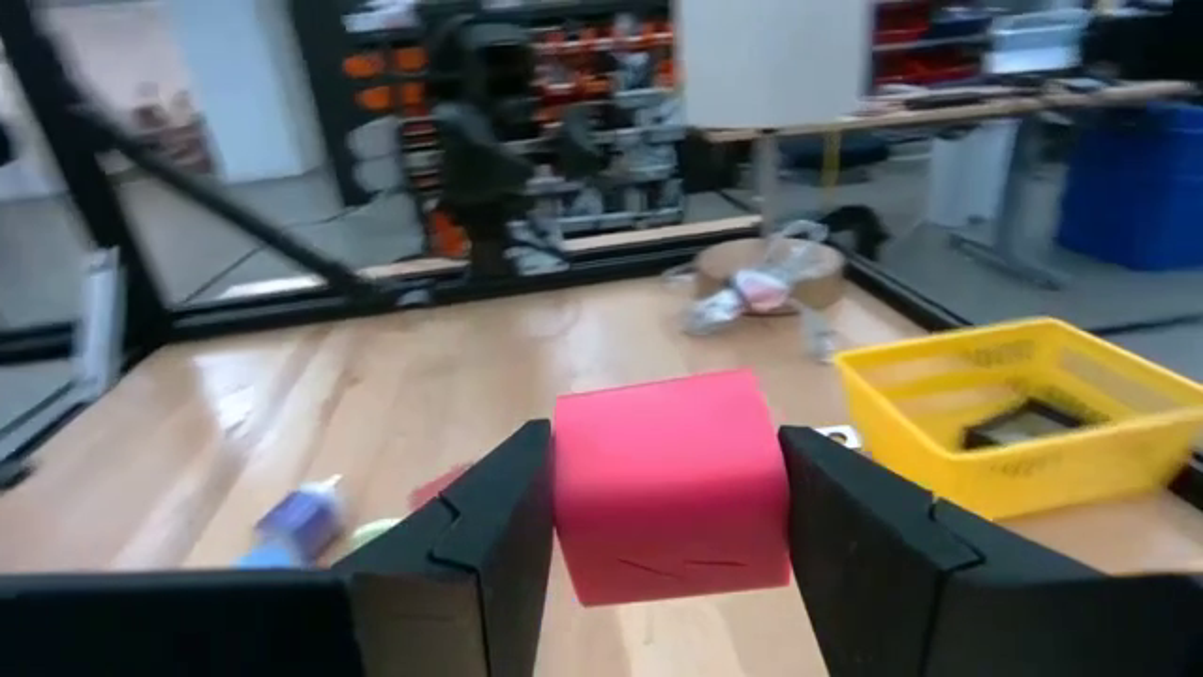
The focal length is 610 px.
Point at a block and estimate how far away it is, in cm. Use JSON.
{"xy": [670, 486], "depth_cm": 9.7}
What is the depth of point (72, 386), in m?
0.553
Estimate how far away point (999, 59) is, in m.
2.272
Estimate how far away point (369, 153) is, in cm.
250.9
